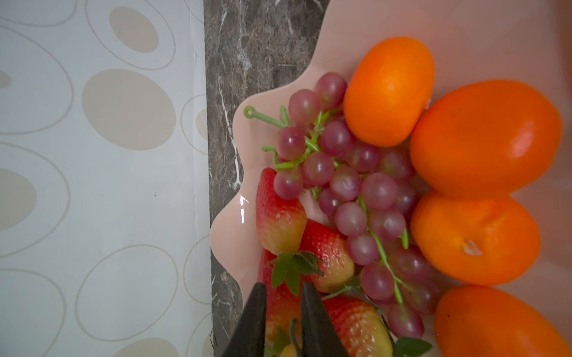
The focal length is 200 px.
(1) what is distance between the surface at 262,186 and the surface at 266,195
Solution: 1.1 centimeters
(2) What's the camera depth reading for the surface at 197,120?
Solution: 33.5 centimeters
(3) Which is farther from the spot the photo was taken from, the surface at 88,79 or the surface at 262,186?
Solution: the surface at 88,79
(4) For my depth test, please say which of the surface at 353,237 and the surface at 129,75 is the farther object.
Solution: the surface at 129,75
